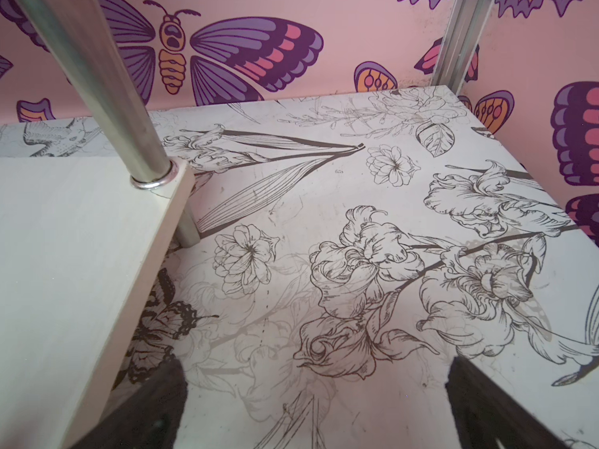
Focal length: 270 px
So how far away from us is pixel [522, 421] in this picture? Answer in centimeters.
Around 6.3 cm.
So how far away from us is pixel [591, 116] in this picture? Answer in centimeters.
Around 22.5 cm.
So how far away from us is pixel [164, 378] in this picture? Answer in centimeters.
Around 8.7 cm.
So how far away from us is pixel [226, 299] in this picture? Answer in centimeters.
Around 20.3 cm.
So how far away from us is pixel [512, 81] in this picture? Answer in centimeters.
Around 30.0 cm.
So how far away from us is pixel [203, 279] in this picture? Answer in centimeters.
Around 21.4 cm.
